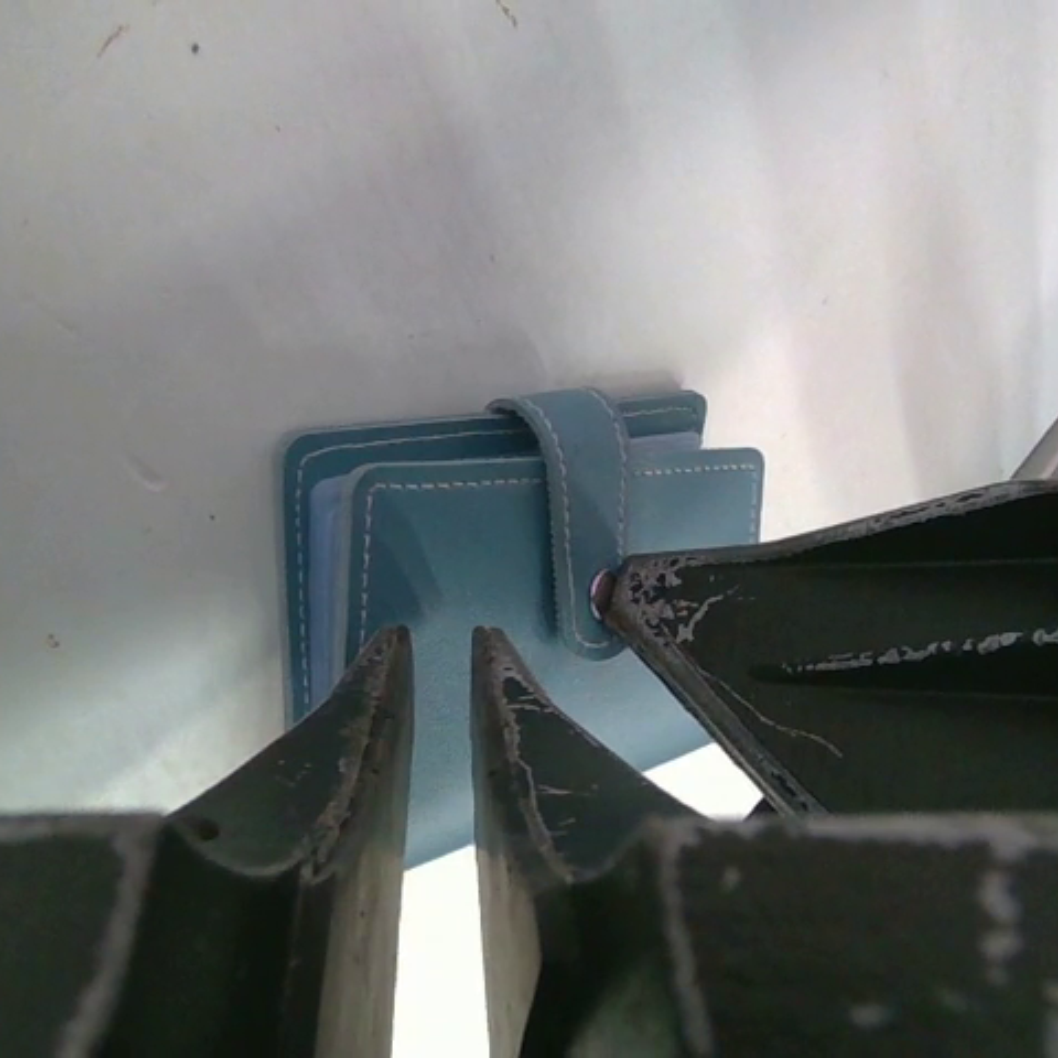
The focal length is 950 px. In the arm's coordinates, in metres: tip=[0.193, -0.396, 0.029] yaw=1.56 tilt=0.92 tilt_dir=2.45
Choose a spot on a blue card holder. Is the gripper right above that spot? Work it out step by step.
Blue card holder: pixel (459, 519)
Spot straight below the gripper: (426, 640)
Error right in the picture: about 0.007 m
Error up in the picture: about 0.019 m
Picture right, in the arm's axes = (cos(yaw), sin(yaw)) = (cos(1.56), sin(1.56)) = (0.011, 1.000)
Picture up, in the arm's axes = (-sin(yaw), cos(yaw)) = (-1.000, 0.011)
Move = error right * picture right + error up * picture up = 0.007 * (0.011, 1.000) + 0.019 * (-1.000, 0.011) = (-0.019, 0.007) m
Target = tip + move = (0.193, -0.396) + (-0.019, 0.007) = (0.174, -0.389) m
Distance to move = sqrt((-0.019)^2 + 0.007^2) = 0.02025 m
Lined up (within 0.02 m)? 0.02025 >= 0.02, so no
